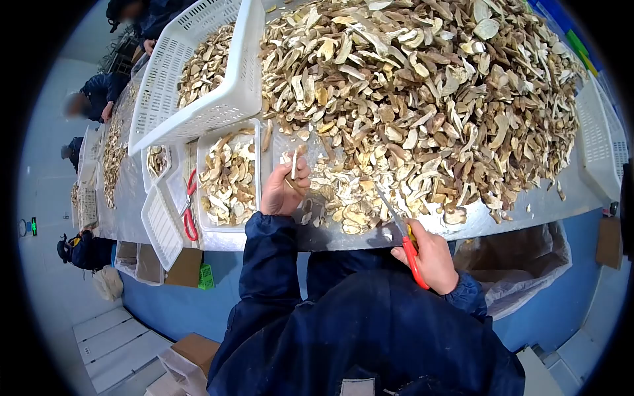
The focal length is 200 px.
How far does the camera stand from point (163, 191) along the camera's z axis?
21.29 inches

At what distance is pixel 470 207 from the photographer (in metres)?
0.36

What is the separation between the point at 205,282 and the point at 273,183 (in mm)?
1590

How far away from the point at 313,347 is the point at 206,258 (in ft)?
5.35

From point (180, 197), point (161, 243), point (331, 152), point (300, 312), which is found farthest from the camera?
point (161, 243)

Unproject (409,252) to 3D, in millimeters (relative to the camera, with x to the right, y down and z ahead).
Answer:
(122, 63, 282)

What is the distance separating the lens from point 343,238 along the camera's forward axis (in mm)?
422

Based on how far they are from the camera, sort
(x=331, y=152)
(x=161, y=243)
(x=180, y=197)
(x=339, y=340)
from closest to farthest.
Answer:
(x=339, y=340) < (x=331, y=152) < (x=180, y=197) < (x=161, y=243)

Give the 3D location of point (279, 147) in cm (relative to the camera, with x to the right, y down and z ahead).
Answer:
(-10.9, -14.0, 43.4)

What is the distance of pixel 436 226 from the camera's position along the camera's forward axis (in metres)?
0.38

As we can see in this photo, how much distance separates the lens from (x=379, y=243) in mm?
407

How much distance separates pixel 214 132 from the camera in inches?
17.49

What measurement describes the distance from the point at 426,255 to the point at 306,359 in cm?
22.1

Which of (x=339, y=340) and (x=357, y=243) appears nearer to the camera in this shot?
(x=339, y=340)

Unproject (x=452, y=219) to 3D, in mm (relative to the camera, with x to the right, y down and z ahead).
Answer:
(255, 20, 361)

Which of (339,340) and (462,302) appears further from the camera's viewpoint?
(462,302)

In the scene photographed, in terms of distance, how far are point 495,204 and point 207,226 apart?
70.7 centimetres

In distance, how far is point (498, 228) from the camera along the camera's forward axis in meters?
0.34

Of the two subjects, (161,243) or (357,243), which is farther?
(161,243)

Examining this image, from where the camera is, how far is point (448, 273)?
0.27 m

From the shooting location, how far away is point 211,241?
51.1 cm

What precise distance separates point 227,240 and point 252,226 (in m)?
0.22

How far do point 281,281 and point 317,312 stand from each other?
14.0 cm
